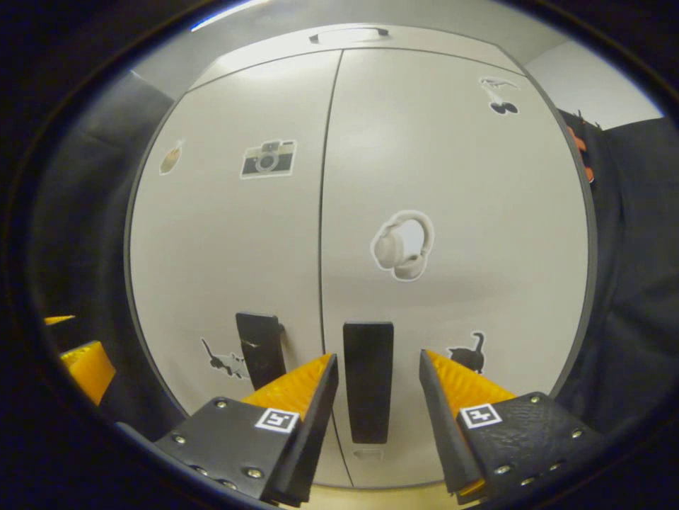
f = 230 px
How far does the shoe cabinet at (360,177) lie from the point of view of this shot? In cm, please. Leave out the unit. 17.1
Assess if the point at (268,398) is at a larger distance from the camera than the point at (384,297). no
Need depth of the point at (373,154) from the camera. In cm, please. Leave out the unit. 17.2
Estimate the camera's range to the point at (498,380). In cm, please. Leave out the unit. 14.2
What's the spatial distance between the point at (268,398) and the shoe cabinet at (360,177)? In cm, please. Leave out the unit. 17.4
Camera-to-point at (270,291) range? In cm, please. Leave out the unit. 17.6
Any idea how far the point at (353,143) is from the point at (498,380)? In cm, please. Leave out the unit. 27.7
